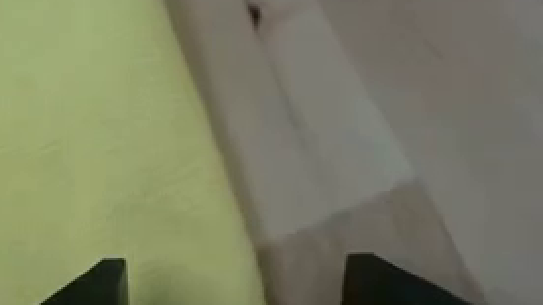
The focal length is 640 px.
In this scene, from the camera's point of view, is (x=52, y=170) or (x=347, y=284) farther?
(x=52, y=170)

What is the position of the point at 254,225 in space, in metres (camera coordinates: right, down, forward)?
(-0.004, 0.014, 0.120)

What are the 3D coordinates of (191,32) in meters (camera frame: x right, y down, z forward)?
(-0.018, -0.026, 0.141)

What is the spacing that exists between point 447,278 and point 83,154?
0.073m

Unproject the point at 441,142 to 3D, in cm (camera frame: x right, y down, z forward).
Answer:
(2.9, -0.2, 11.7)

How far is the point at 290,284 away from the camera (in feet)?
0.374

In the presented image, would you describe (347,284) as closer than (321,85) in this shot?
Yes

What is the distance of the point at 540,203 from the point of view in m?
0.109

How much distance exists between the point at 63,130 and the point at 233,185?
0.039m

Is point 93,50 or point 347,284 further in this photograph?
point 93,50

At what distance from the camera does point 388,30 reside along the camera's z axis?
0.128 meters

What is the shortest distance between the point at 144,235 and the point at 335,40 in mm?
54

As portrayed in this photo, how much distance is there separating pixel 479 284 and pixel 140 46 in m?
0.079

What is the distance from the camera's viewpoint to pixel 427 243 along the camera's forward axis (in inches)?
4.37

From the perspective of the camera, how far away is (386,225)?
114 millimetres

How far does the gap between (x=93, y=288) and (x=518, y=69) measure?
81mm

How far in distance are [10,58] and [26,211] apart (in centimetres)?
3.8

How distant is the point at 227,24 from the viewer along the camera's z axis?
13.9 cm

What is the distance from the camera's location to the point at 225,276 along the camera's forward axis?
113 millimetres

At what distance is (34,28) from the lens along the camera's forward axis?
142 mm

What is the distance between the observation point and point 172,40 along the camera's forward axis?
0.135 metres
